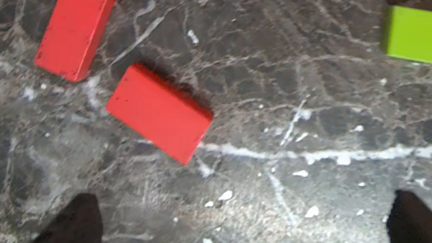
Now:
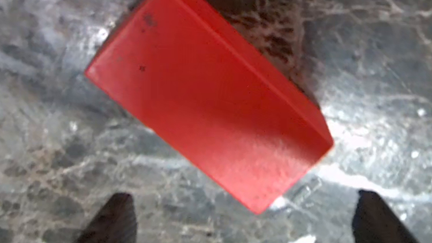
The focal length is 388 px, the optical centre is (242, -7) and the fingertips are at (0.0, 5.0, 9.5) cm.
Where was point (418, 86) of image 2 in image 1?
[254, 93]
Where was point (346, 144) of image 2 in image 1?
[230, 131]
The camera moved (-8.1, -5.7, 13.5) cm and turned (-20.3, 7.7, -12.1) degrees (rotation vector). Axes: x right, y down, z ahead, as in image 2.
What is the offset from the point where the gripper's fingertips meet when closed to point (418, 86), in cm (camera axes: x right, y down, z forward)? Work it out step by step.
In image 1: (254, 93)
Lens distortion: small
With the camera's turn undone = (254, 93) rotated by (20.3, -7.7, 12.1) degrees = (195, -51)
Shift in x = 195 - 418 = -223 px
Pixels from centre = 195 - 242 = -47 px
Depth = (focal length · move right - pixels from centre · move ahead) / shift = (388 · (-8.1) - (-47) · 13.5) / (-223) = (-3142.8 - (-634.5)) / (-223) = -2508.3 / (-223) = 11.2 cm
Right of the camera ≈ 5.1 cm
Down from the camera ≈ 2.5 cm
Offset = (right, down, depth) - fingertips = (5.1, 2.5, 11.2) - (0.0, 5.0, 9.5) = (5.1, -2.5, 1.7) cm
Would closing now pinch that exact spot? no
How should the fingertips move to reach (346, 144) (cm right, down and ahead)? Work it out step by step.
In image 1: (230, 131)
Lens distortion: small
With the camera's turn undone = (230, 131) rotated by (20.3, -7.7, 12.1) degrees = (166, -21)
Shift in x = 166 - 346 = -180 px
Pixels from centre = 166 - 242 = -76 px
Depth = (focal length · move right - pixels from centre · move ahead) / shift = (388 · (-8.1) - (-76) · 13.5) / (-180) = (-3142.8 - (-1026)) / (-180) = -2116.8 / (-180) = 11.8 cm
Right of the camera ≈ 3.2 cm
Down from the camera ≈ 4.3 cm
Offset = (right, down, depth) - fingertips = (3.2, 4.3, 11.8) - (0.0, 5.0, 9.5) = (3.2, -0.7, 2.3) cm
Would closing now pinch that exact spot? no
